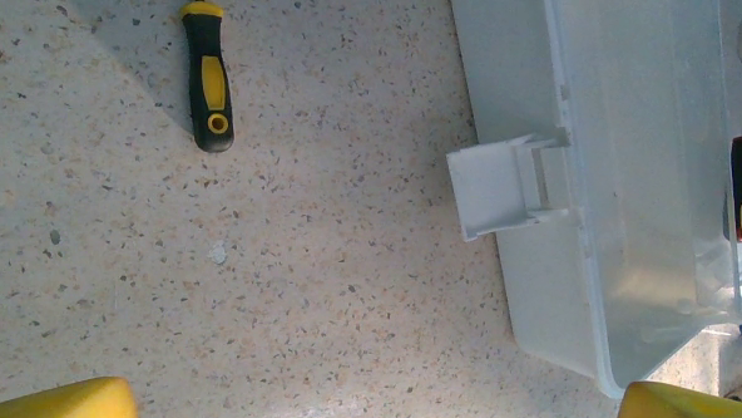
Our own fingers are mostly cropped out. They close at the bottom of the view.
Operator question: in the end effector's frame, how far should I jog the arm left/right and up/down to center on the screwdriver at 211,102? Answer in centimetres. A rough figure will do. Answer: Move the gripper 7 centimetres left and 3 centimetres up.
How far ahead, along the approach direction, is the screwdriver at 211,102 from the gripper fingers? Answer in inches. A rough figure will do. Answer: Something like 5 inches.
